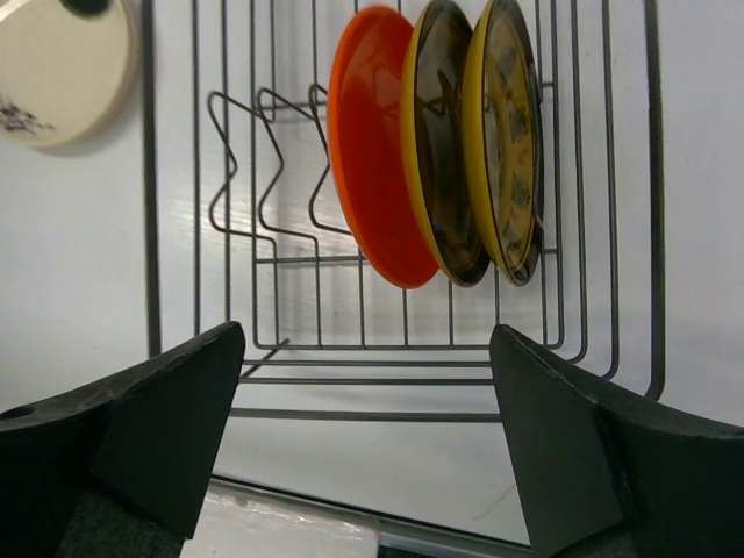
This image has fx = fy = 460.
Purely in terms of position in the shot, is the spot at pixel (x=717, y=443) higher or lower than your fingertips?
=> lower
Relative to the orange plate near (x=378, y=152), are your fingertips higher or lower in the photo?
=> lower
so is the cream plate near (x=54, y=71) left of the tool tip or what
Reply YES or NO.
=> YES
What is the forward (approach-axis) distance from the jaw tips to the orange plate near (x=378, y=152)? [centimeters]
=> 11.0 centimeters
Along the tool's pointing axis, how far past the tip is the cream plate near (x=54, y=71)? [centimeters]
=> 27.1 centimeters
